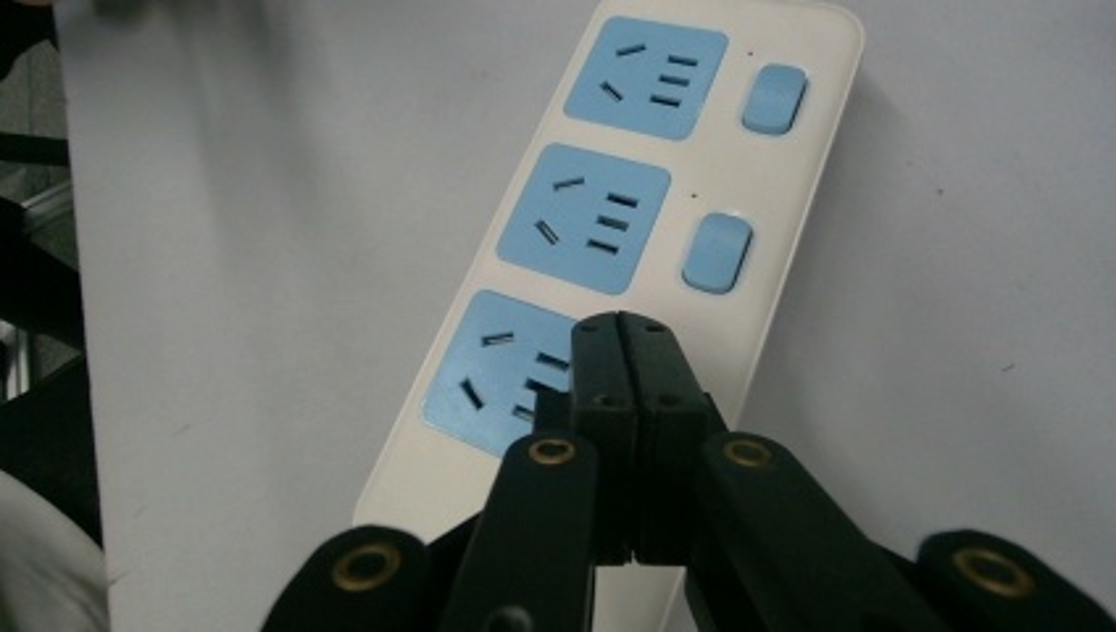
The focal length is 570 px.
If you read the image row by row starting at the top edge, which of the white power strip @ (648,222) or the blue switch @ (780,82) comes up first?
The blue switch
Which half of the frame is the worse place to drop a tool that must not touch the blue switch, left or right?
Right
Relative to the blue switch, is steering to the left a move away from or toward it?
Away from
